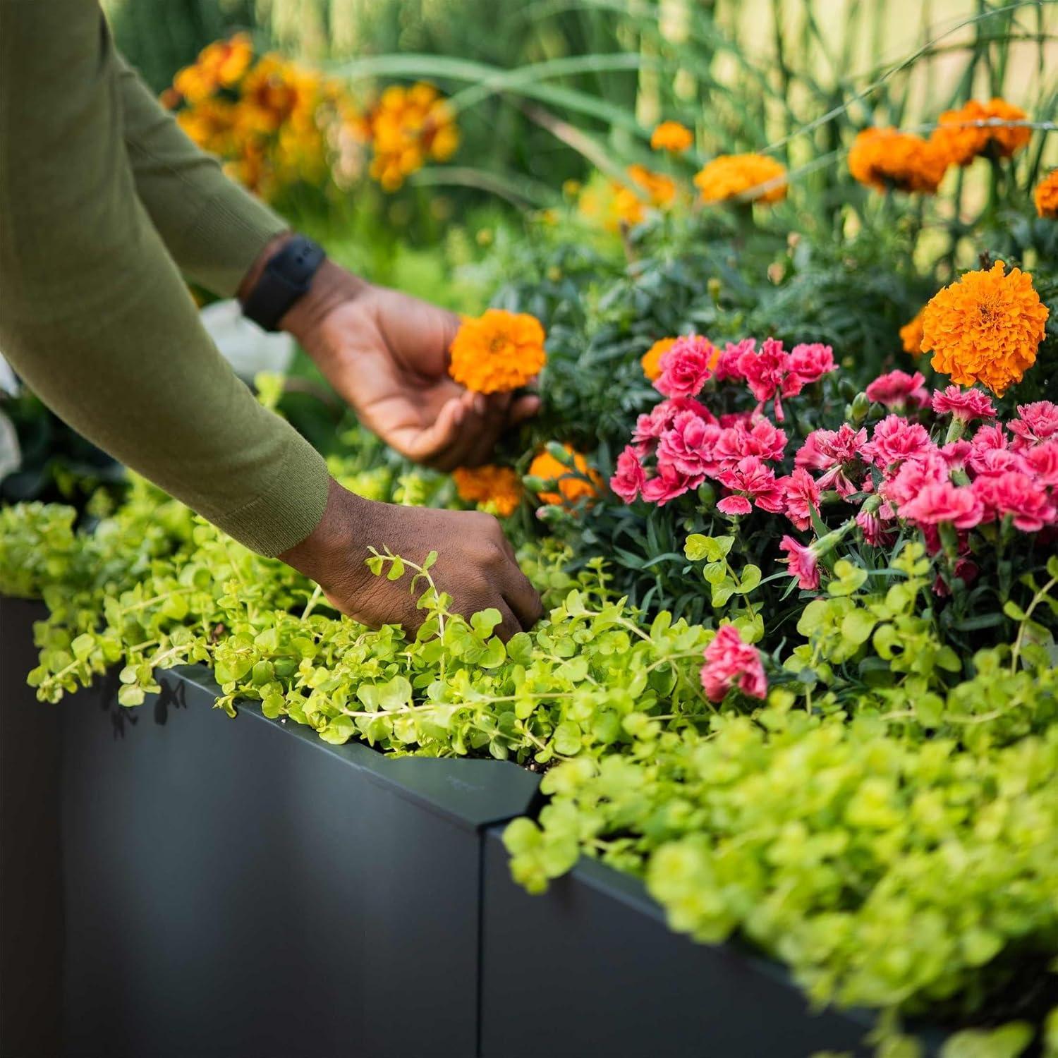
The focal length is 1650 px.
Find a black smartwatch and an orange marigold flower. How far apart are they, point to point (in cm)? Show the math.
Black smartwatch: at (283, 281), depth: about 135.5 cm
Orange marigold flower: at (985, 328), depth: about 98.8 cm
Difference across the image: about 48.2 cm
Depth difference = 135.5 - 98.8 = 36.7 cm
Total distance = sqrt(difference across the image^2 + depth difference^2) = sqrt(48.2^2 + 36.7^2) = 60.6 cm
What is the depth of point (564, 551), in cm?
118.7
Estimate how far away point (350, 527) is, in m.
1.010
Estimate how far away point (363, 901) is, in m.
0.930
